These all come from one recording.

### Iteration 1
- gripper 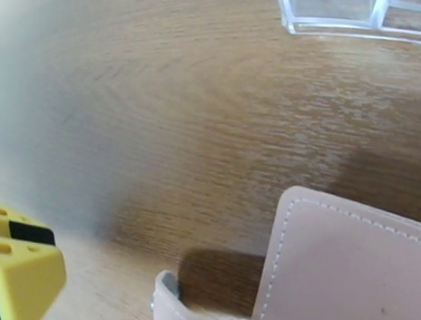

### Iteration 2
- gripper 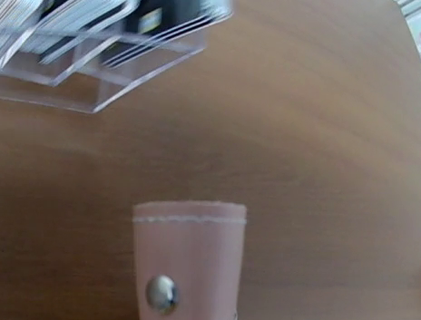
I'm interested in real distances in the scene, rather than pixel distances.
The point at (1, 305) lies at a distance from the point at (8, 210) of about 4 cm.
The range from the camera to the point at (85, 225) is 17 cm.
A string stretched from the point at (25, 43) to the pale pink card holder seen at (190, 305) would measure 14 cm.
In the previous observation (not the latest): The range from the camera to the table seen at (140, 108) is 17 cm.
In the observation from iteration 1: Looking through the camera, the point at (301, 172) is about 12 cm away.
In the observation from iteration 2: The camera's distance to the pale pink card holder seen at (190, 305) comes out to 6 cm.
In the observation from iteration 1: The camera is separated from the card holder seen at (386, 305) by 8 cm.
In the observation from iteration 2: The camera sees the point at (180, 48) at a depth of 15 cm.
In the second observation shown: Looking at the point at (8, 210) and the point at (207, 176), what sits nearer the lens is the point at (8, 210).
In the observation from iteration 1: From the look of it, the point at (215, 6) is 15 cm from the camera.
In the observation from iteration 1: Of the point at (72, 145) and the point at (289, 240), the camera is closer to the point at (289, 240).
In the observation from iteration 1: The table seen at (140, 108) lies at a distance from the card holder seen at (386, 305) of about 13 cm.
